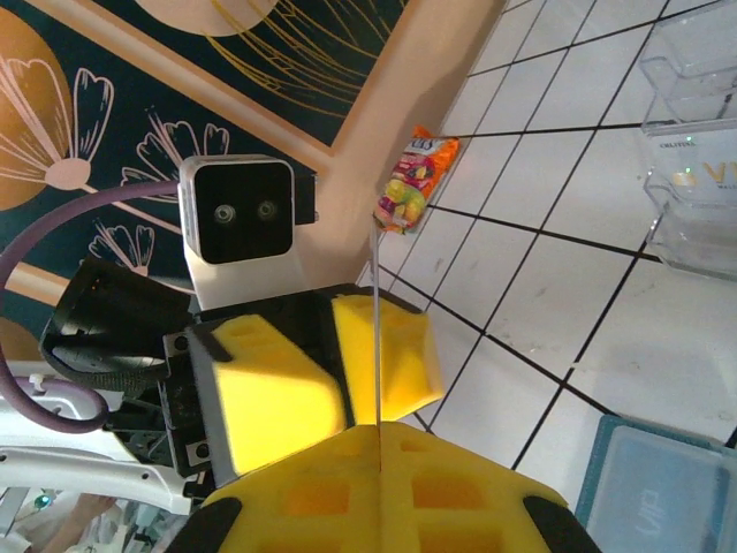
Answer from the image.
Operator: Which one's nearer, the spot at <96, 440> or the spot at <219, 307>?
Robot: The spot at <219, 307>, it seems.
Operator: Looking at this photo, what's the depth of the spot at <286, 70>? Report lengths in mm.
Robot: Close to 654 mm.
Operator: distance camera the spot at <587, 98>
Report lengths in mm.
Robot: I'd say 411 mm.
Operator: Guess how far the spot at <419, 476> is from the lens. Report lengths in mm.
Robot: It's about 70 mm away.
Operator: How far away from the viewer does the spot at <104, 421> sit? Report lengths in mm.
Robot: 280 mm, roughly.
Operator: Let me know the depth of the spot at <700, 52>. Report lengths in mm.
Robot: I'd estimate 326 mm.
